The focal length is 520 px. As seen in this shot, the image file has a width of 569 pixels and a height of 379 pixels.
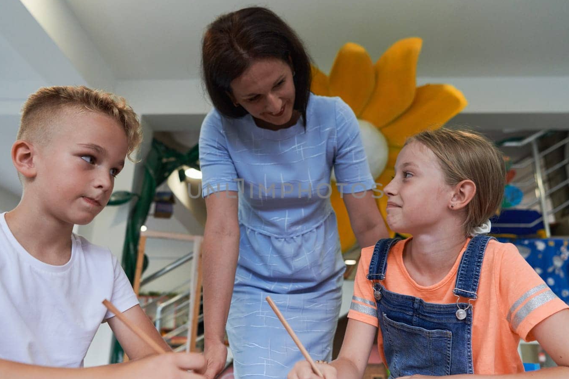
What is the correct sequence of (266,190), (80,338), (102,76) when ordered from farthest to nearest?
(102,76) > (266,190) > (80,338)

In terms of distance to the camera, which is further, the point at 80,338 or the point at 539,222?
the point at 539,222

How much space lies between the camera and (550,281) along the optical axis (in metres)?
3.15

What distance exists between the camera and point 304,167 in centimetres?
133

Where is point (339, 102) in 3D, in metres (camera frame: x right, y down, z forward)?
(0.15, -0.23, 1.37)

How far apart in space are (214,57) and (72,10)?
6.74 feet

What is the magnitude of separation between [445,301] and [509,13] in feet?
7.90

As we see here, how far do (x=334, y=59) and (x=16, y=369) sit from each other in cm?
314

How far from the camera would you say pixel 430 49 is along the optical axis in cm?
323

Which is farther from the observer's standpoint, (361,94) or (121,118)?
(361,94)

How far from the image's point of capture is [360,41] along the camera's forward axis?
319 centimetres

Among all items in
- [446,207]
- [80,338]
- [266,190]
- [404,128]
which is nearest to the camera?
[80,338]

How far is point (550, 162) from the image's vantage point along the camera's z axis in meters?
5.31

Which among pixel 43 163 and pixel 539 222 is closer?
pixel 43 163

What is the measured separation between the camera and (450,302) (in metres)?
0.96

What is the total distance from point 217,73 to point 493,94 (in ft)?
9.34

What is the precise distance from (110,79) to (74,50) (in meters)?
0.61

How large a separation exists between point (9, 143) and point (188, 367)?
3764 mm

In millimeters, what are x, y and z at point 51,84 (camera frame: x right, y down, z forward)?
(-1356, -612, 3008)

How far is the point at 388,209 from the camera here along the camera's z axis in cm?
107

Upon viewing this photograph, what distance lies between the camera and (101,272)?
946 mm

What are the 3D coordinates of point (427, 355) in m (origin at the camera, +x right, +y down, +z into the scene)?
(0.26, 0.30, 0.94)

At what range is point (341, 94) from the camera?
2732 millimetres
